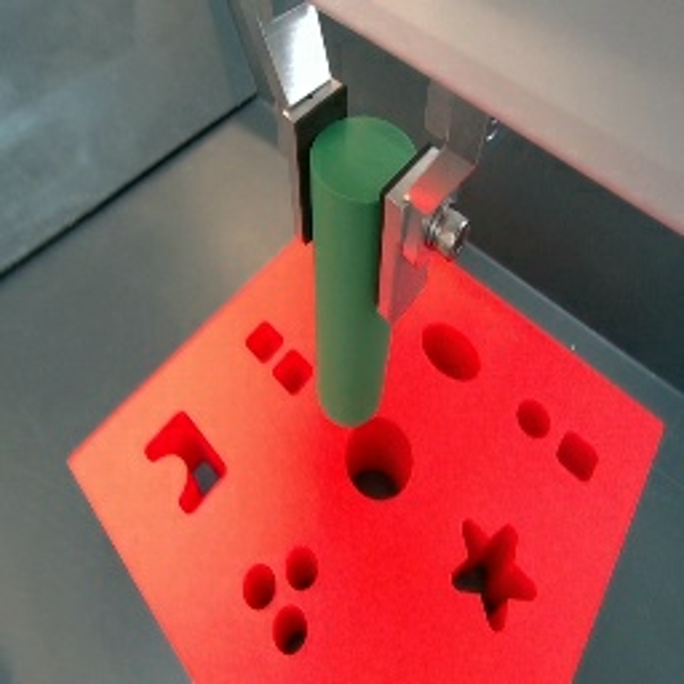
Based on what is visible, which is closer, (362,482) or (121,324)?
(362,482)

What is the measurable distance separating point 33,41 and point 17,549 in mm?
316

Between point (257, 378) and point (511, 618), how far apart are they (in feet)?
0.508

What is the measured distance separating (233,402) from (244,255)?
5.72 inches

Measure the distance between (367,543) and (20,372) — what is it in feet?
0.892

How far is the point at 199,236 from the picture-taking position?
0.363 metres

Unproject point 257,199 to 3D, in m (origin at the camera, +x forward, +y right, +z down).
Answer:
(0.385, -0.071, -0.099)

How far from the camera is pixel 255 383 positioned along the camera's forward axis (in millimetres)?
238

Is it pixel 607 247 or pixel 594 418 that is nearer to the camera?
pixel 594 418

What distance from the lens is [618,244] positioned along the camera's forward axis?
0.281 metres

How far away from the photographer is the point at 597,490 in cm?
20.8

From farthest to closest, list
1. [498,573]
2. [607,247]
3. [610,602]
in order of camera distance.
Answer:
[607,247], [610,602], [498,573]

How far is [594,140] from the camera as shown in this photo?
0.065 meters

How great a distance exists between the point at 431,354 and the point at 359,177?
0.169 meters

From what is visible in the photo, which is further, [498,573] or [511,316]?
[511,316]

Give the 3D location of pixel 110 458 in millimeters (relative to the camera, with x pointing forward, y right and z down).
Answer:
(218, -118, 46)

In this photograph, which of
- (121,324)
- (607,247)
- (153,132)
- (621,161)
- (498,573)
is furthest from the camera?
(153,132)

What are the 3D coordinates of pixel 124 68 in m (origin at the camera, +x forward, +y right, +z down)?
(0.393, -0.200, -0.196)

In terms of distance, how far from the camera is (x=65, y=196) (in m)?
0.364

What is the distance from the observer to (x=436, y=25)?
2.98 inches

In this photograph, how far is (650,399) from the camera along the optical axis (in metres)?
0.288

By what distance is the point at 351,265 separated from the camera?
12.9 cm
